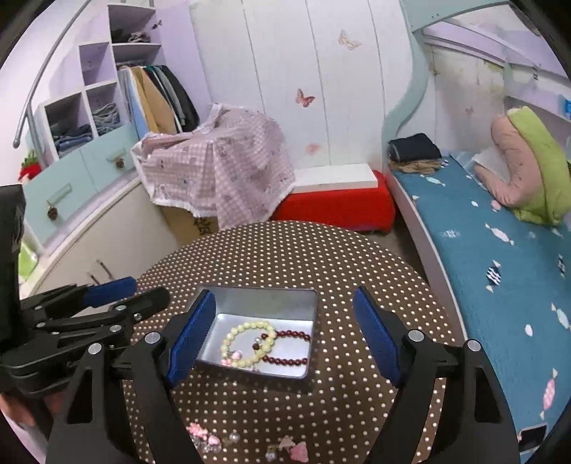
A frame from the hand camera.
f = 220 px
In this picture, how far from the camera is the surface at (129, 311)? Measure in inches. Depth: 4.3 in.
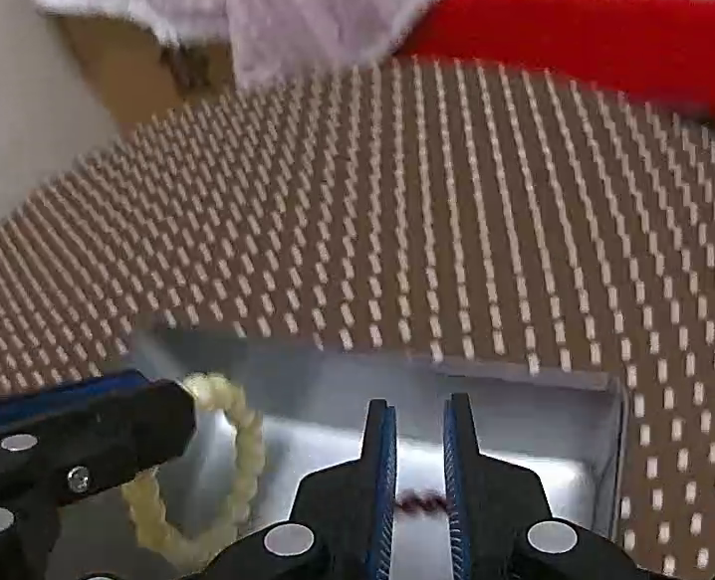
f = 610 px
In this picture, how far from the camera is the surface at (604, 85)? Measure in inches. Depth: 44.7 in.
